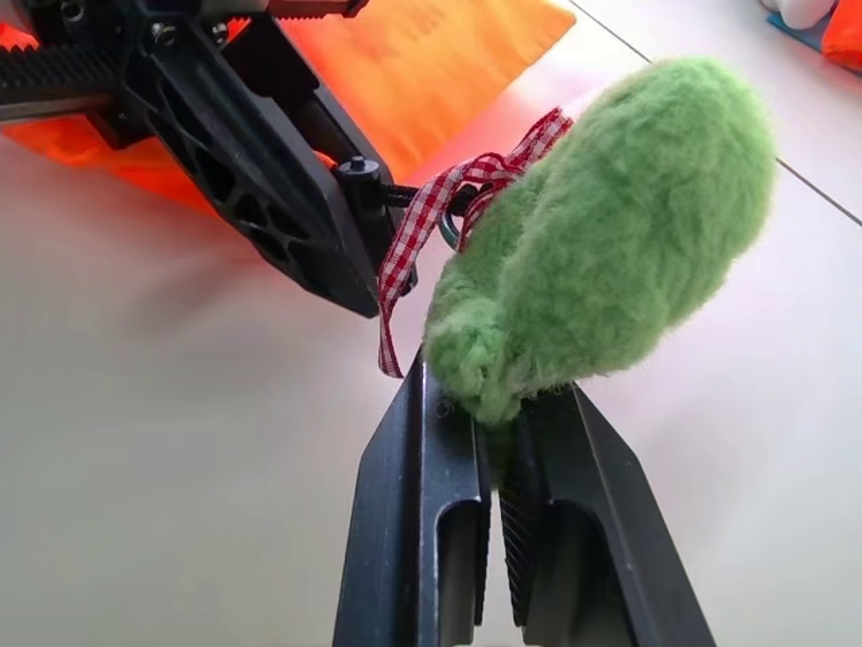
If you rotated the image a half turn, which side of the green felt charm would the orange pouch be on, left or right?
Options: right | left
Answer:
right
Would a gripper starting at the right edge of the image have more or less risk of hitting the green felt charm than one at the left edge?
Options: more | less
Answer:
more
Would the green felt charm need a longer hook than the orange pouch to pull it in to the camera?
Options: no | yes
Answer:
no
